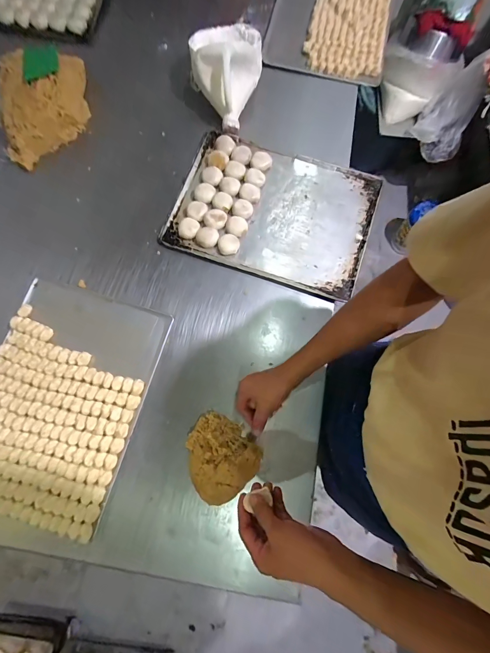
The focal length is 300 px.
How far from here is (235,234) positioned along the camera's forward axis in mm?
712

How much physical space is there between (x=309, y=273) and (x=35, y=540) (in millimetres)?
775

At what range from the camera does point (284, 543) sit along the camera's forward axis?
0.386 m

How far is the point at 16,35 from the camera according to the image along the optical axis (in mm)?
904

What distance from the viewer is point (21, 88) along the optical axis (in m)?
0.747

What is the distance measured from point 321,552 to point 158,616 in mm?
1433

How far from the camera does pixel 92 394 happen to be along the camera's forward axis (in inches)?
24.58

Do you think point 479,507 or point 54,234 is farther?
point 54,234

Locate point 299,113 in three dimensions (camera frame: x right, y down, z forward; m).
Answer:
(0.174, -0.685, 0.955)

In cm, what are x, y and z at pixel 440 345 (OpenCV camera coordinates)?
(22.0, 2.1, 33.3)

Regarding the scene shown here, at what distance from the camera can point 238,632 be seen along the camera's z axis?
1325mm

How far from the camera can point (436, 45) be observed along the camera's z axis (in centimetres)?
122.7

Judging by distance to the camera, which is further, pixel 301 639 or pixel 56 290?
pixel 301 639

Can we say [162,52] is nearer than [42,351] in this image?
No

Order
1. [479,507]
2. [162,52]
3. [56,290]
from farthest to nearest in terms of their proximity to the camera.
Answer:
[162,52] → [56,290] → [479,507]

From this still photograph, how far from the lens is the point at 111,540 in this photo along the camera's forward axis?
1.867 ft

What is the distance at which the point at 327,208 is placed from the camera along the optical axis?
742 millimetres

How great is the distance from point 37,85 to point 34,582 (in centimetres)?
190.1

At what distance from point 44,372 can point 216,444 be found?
40.0 centimetres

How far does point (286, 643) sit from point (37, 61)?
7.442 feet

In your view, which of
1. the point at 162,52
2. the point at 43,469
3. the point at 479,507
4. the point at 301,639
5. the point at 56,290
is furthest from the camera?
the point at 301,639

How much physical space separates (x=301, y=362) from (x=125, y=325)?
405 millimetres

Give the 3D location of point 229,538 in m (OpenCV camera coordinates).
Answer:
(-0.030, 0.419, 0.586)
